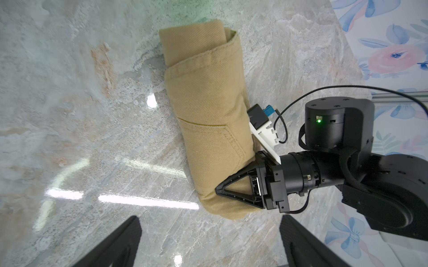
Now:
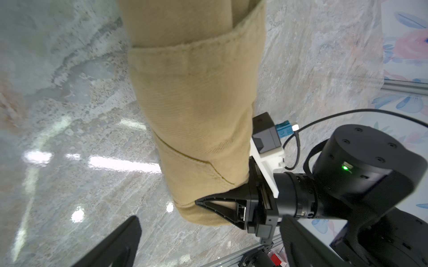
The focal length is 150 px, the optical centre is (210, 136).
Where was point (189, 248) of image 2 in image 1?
[212, 246]
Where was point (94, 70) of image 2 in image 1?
[156, 63]
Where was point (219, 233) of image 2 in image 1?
[241, 236]
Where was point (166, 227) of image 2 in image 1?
[192, 210]
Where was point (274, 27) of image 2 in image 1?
[266, 45]
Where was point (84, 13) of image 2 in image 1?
[156, 31]
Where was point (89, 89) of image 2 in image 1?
[151, 74]
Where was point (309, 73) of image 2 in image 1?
[300, 80]
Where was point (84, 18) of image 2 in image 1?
[155, 33]
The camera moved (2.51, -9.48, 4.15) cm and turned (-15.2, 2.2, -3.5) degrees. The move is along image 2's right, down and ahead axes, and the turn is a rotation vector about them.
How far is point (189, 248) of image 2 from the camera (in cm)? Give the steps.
Match in image 1: (212, 246)
Lens distortion: small, but non-square pixels can throw off triangulation
Depth ~ 31.3 cm
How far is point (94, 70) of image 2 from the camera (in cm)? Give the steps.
Match in image 1: (156, 63)
Lens distortion: small, but non-square pixels can throw off triangulation
Depth ~ 12.7 cm
